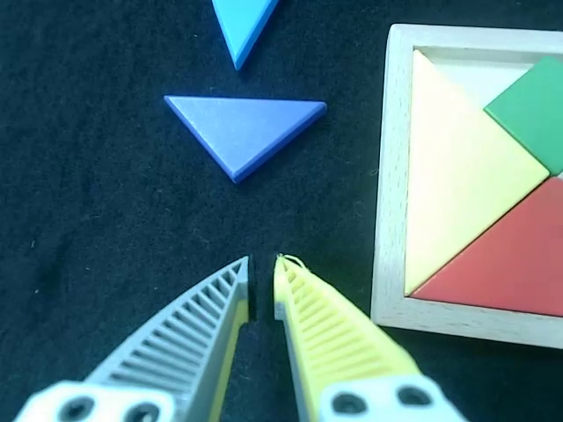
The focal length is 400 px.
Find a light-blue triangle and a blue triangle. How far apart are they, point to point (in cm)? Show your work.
Light-blue triangle: pixel (242, 26), depth ≈ 16.9 cm
Blue triangle: pixel (242, 131), depth ≈ 15.4 cm
Gap across the image ≈ 4.7 cm
Depth gap = 16.9 - 15.4 = 1.5 cm
Total distance = sqrt(gap across the image^2 + depth gap^2) = sqrt(4.7^2 + 1.5^2) = 4.9 cm
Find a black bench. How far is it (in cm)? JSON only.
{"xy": [87, 220], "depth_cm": 16.0}
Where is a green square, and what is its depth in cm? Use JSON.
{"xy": [536, 109], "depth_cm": 15.1}
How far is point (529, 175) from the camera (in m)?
0.145
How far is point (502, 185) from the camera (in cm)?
14.5
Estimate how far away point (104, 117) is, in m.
0.171
